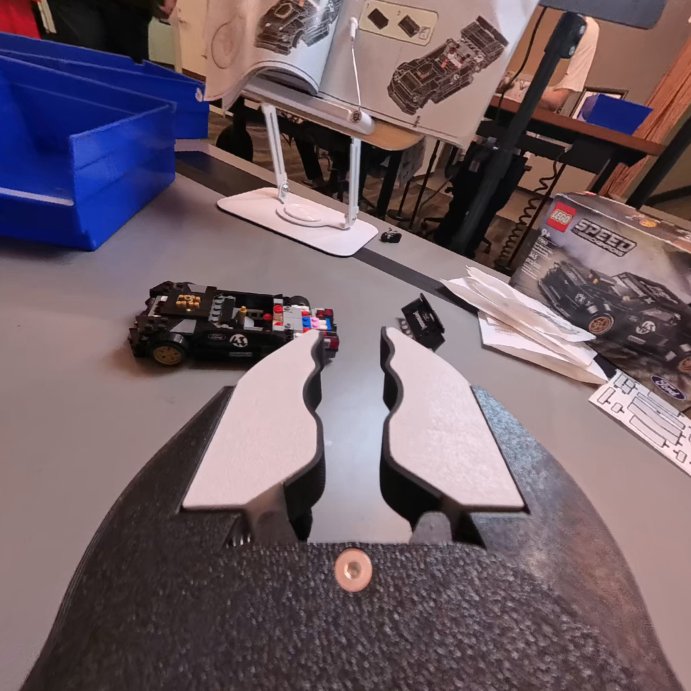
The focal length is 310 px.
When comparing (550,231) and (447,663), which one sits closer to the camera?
(447,663)

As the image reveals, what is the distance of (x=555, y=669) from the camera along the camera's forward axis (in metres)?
0.038

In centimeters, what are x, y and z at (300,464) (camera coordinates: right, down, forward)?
(-1.0, 2.7, 7.0)

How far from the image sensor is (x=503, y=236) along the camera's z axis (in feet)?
10.770

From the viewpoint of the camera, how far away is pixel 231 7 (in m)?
0.352

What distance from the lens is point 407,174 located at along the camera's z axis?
222.3cm

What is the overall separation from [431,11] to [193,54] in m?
6.107

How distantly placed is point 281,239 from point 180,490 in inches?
16.52

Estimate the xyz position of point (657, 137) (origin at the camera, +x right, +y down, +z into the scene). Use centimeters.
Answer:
(177.8, -118.0, 174.4)

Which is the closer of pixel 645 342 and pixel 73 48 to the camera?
pixel 645 342

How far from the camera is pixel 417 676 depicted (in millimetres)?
38

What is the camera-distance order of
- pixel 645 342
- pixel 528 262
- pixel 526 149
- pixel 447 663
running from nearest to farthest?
pixel 447 663
pixel 645 342
pixel 528 262
pixel 526 149

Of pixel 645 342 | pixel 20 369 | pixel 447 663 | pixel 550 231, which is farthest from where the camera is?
pixel 550 231

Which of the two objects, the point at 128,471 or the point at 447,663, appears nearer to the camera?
the point at 447,663

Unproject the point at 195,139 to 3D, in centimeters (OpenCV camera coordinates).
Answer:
(-33.9, -46.7, 72.8)

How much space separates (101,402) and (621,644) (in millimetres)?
252

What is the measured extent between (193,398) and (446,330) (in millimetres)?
268

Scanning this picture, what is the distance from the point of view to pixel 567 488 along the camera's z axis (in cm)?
6.4

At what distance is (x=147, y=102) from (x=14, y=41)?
37.8 centimetres

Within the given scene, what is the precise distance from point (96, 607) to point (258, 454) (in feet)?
0.112

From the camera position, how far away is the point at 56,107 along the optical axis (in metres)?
0.451

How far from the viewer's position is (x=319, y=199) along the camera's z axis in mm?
609

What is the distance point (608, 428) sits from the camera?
29.0cm
